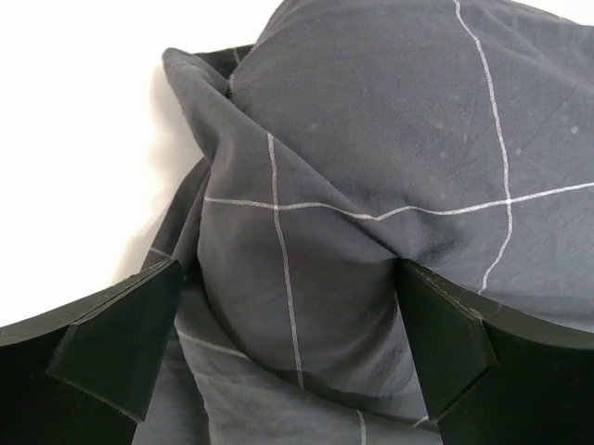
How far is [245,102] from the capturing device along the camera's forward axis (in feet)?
0.458

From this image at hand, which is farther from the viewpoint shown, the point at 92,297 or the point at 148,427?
the point at 148,427

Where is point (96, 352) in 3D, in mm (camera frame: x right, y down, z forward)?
(-51, 31, 90)

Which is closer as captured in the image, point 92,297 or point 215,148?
point 92,297

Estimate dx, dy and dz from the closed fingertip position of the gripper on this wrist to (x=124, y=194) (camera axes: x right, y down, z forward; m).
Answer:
(-0.082, -0.033, 0.033)

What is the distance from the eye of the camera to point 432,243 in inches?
5.26

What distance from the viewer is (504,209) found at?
0.137 meters

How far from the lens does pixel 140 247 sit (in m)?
0.190

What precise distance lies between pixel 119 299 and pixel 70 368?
0.079 feet

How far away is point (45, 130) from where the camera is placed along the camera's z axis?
16.9 centimetres

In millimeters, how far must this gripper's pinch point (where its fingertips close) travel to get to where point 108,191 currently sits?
101

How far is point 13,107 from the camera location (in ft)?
0.536

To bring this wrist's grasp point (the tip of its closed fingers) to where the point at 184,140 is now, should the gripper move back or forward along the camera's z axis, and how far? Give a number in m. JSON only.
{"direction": "forward", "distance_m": 0.037}

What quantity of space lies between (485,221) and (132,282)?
0.417ft

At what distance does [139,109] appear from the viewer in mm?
179

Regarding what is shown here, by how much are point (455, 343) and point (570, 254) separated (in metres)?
0.092

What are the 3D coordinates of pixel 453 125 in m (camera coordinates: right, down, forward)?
(0.057, -0.038, 0.133)

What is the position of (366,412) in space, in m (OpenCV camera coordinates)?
(0.025, 0.070, 0.137)

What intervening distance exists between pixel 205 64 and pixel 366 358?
13.9cm

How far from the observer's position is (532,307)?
0.501 feet

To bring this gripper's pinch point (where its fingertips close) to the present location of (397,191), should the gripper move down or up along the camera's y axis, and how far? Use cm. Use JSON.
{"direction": "up", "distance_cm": 2.9}

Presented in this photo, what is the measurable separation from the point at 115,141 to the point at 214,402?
131 millimetres

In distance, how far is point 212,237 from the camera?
136 millimetres

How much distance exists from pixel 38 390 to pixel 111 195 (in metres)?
0.128
